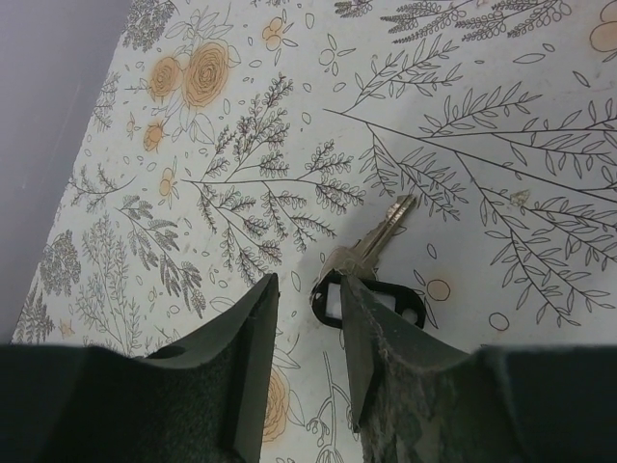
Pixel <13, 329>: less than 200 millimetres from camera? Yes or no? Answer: No
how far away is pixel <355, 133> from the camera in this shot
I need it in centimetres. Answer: 16.3 centimetres
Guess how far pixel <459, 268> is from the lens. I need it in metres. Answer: 0.136 metres
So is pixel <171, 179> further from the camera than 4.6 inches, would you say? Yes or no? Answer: Yes
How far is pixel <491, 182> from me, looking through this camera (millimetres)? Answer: 132 millimetres
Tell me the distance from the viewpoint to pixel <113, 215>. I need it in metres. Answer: 0.262 metres
